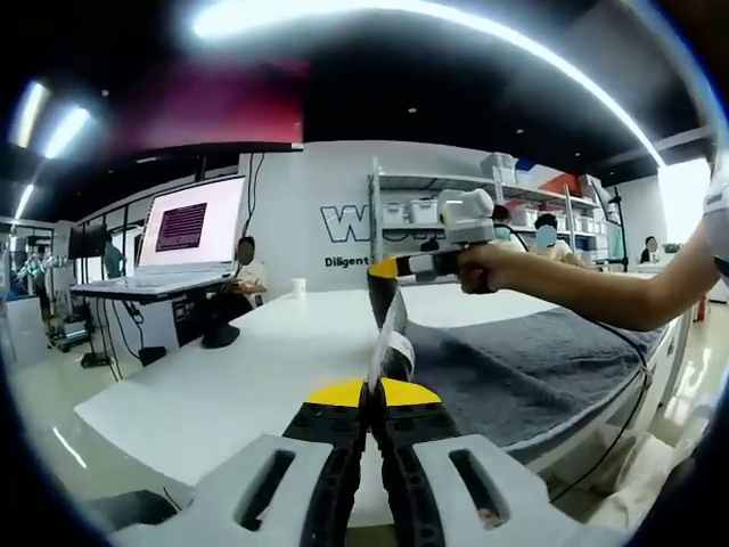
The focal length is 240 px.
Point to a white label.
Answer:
[393,342]

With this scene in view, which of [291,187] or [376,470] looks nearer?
[376,470]

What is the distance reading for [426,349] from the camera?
1.101 ft

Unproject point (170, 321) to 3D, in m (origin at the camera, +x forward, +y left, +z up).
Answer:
(1.522, 1.723, -0.429)

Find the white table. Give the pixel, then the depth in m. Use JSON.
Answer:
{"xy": [228, 376], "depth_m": 0.250}

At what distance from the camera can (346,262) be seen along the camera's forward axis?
2.994m

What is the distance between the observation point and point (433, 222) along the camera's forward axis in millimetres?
2453

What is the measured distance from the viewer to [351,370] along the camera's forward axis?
0.288 metres

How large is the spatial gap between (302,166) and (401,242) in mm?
1630

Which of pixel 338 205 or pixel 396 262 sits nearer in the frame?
pixel 396 262

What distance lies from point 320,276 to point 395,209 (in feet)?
4.005

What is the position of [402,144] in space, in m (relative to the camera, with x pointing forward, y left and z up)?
(3.028, -0.477, 1.808)

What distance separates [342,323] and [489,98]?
3.065 meters

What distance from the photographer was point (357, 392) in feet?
0.311

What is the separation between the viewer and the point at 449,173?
3.075 metres

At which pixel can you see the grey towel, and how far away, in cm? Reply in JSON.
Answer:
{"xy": [535, 359], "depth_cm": 24.0}

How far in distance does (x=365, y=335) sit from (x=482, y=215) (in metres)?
0.292

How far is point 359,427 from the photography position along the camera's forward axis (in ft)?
0.234

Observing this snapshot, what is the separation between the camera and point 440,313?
0.578m

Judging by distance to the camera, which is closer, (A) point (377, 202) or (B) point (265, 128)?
(B) point (265, 128)
